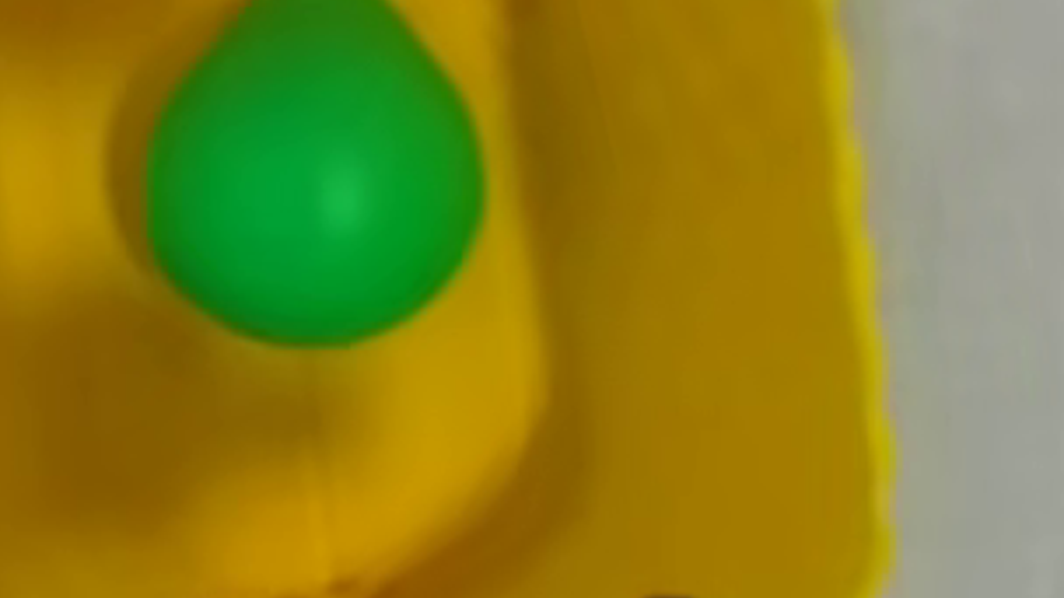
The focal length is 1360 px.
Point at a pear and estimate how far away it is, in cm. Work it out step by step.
Position in the image: (313, 155)
Edge pixels: (156, 253), (447, 78)
Size in pixels = sqrt((447 - 156)**2 + (253 - 78)**2) = 340 px
True size ~ 6.4 cm
Depth = focal length * true size / size in pixels = 1360 * 6.4 / 340 = 25.6 cm
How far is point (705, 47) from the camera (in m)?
0.234
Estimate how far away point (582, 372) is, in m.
0.295
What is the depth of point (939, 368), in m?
0.317
